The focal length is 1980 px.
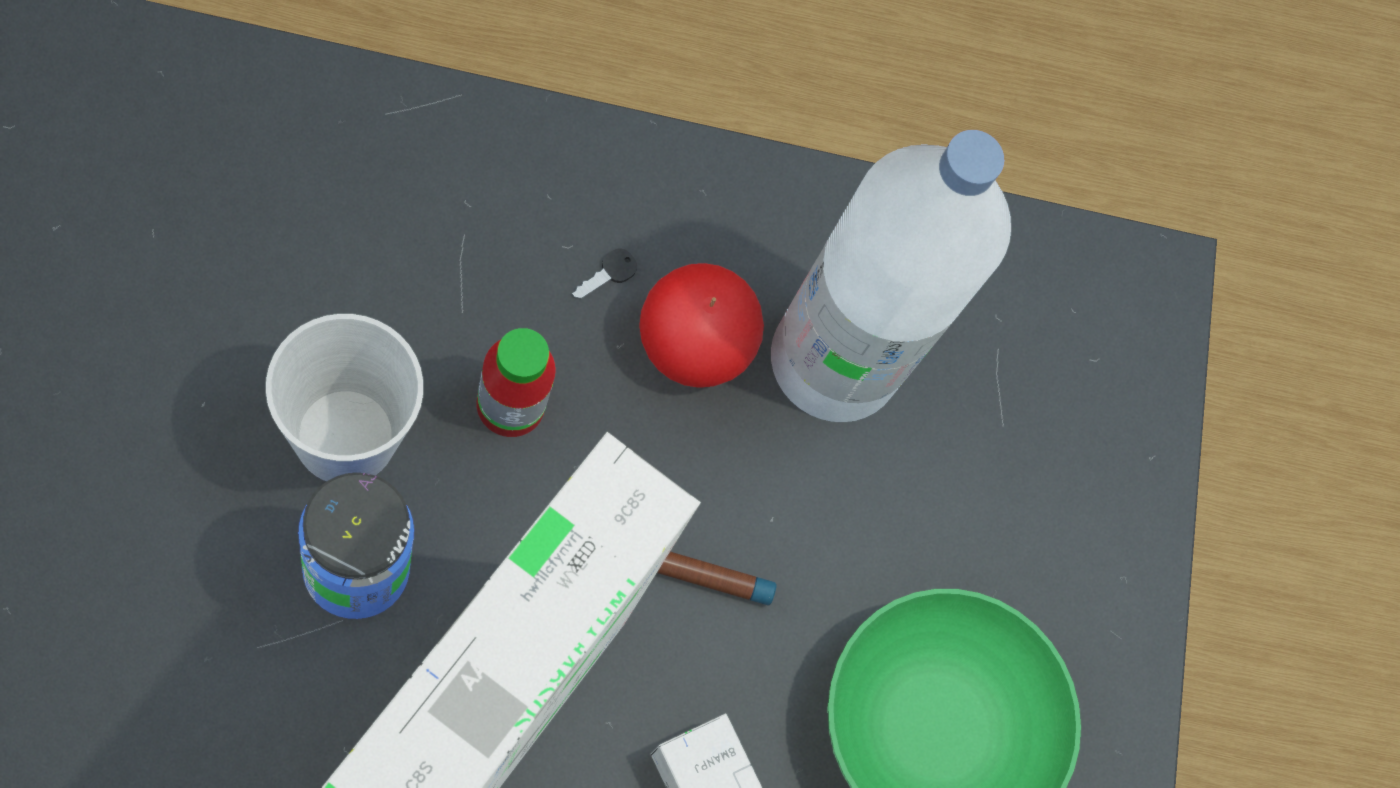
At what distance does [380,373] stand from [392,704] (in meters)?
0.345

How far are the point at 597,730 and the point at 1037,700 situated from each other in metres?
0.274

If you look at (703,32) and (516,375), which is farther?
(703,32)

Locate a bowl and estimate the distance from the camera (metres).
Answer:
[952,698], 1.235 metres

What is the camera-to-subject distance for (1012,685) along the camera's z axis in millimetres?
1236

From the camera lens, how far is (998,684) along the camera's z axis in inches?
48.76

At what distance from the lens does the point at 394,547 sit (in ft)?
3.602

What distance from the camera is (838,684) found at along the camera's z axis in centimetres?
119.7

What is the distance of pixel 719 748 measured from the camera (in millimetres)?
1168

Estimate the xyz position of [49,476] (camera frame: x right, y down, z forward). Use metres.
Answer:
(-0.391, 0.050, 1.190)

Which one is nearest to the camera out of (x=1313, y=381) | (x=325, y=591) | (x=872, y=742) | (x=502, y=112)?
(x=325, y=591)

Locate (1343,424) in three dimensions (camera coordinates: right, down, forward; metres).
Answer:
(0.715, 0.034, 2.197)

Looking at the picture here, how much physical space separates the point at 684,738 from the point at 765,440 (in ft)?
0.688

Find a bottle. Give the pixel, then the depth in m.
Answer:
(893, 276), 1.066 m

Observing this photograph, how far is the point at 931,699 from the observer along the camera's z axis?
1.233m

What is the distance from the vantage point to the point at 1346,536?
7.067ft

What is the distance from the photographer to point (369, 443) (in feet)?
4.019

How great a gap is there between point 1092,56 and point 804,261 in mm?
1093

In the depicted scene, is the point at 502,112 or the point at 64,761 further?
the point at 502,112
